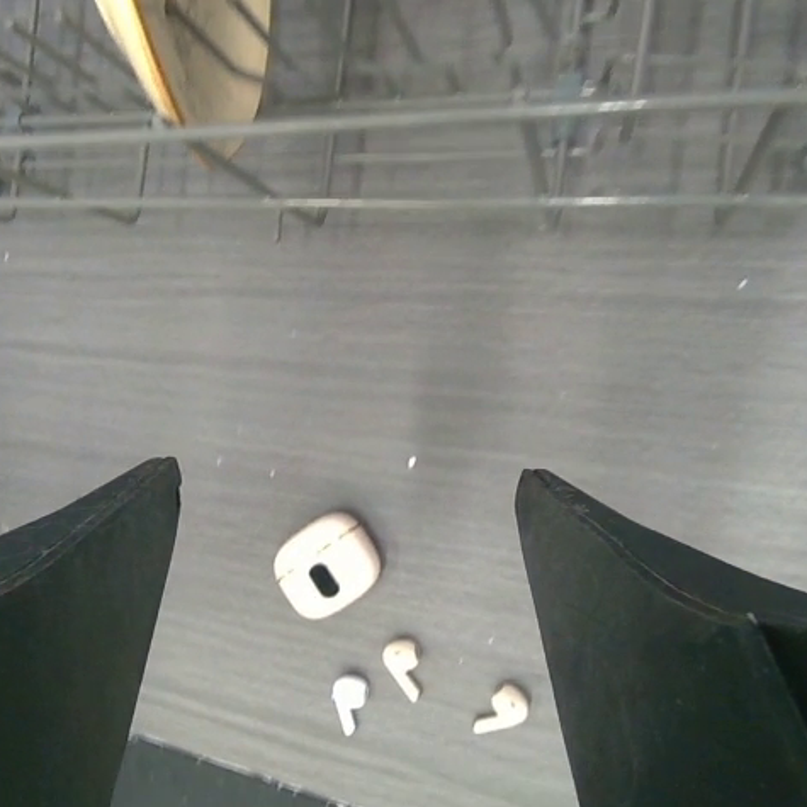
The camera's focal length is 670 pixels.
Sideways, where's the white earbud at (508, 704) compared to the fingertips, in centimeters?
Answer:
7.4 cm to the right, approximately.
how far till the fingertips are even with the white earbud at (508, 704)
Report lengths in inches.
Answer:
Around 0.4 in forward.
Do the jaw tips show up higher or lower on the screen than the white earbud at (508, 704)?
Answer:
The jaw tips are higher in the photo.
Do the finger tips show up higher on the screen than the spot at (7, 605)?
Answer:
Yes.
